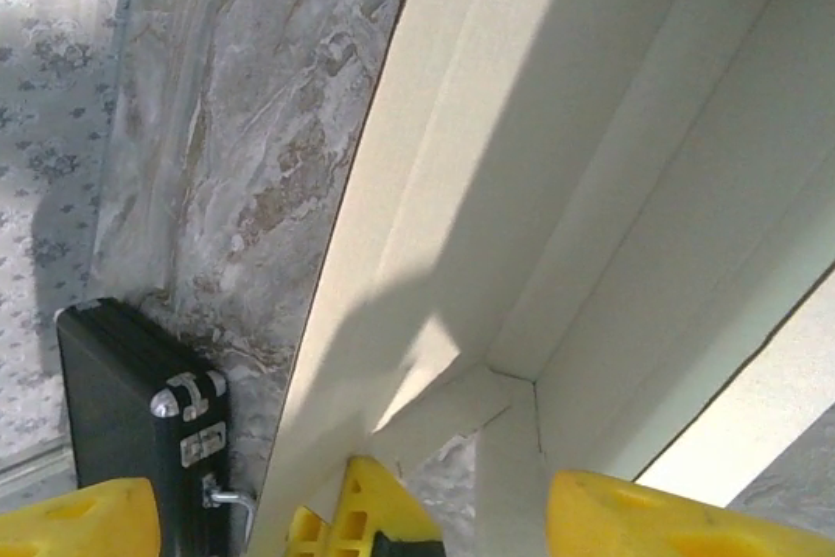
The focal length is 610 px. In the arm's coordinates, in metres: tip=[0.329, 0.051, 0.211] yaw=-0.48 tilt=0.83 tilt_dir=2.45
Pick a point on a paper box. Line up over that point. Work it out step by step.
Paper box: at (546, 165)
Going straight down, the gripper lands at: (738, 261)
Gap right in the picture ~ -0.052 m
Gap up in the picture ~ 0.035 m
Picture right, in the arm's axes = (cos(yaw), sin(yaw)) = (cos(-0.48), sin(-0.48)) = (0.887, -0.462)
Picture up, in the arm's axes = (-sin(yaw), cos(yaw)) = (0.462, 0.887)
Move = gap right * picture right + gap up * picture up = -0.052 * (0.887, -0.462) + 0.035 * (0.462, 0.887) = (-0.030, 0.055) m
New position = tip + move = (0.329, 0.051) + (-0.030, 0.055) = (0.299, 0.106) m
Distance to move = sqrt((-0.030)**2 + 0.055**2) = 0.063 m
Already lined up (within 0.02 m)? 0.063 >= 0.02, so no
